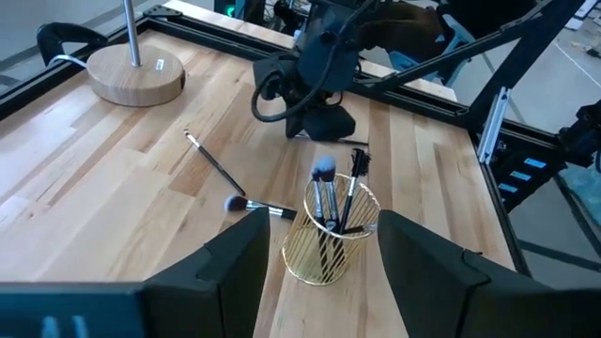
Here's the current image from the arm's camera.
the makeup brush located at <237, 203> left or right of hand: Left
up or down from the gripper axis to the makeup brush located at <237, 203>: Down
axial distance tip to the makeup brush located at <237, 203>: 247 millimetres
